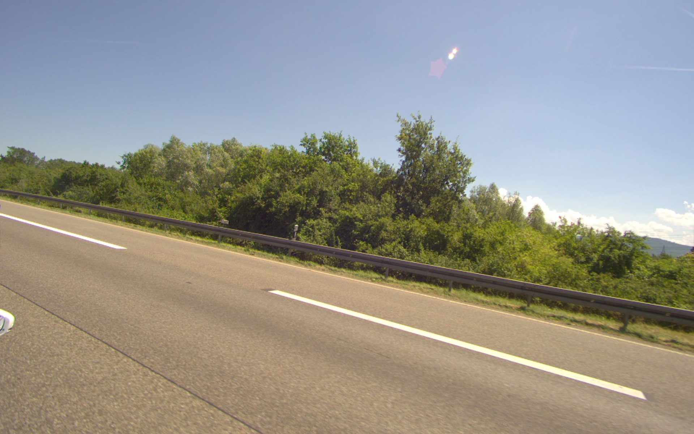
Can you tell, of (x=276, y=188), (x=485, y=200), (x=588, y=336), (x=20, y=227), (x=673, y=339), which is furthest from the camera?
(x=485, y=200)

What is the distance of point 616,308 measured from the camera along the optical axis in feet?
26.4

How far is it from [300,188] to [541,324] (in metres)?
12.5

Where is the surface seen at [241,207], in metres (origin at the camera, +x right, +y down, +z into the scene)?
(-5.65, -1.00, 18.93)

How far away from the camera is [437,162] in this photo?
713 inches

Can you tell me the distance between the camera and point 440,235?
13126 mm

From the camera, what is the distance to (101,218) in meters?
20.7

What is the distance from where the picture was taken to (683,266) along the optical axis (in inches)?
453

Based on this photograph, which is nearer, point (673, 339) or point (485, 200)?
point (673, 339)

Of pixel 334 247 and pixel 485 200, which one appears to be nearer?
pixel 334 247

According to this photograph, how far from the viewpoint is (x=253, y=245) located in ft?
54.4

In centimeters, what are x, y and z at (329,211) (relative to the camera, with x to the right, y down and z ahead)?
(-96, -72, 1766)

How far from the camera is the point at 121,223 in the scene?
19.3 metres

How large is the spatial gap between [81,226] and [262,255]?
8712mm

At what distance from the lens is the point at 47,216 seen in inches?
718

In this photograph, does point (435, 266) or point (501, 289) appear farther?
point (435, 266)

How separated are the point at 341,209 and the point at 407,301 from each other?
9.26 metres

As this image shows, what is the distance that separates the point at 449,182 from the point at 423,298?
11.3 metres

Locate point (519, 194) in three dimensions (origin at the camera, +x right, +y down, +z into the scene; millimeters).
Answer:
(30564, -5575, 63736)

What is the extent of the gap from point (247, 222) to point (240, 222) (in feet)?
1.59

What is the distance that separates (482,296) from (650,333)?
3840 millimetres

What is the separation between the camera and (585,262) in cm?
1302

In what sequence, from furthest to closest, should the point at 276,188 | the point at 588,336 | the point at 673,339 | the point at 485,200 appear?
the point at 485,200 > the point at 276,188 > the point at 673,339 > the point at 588,336
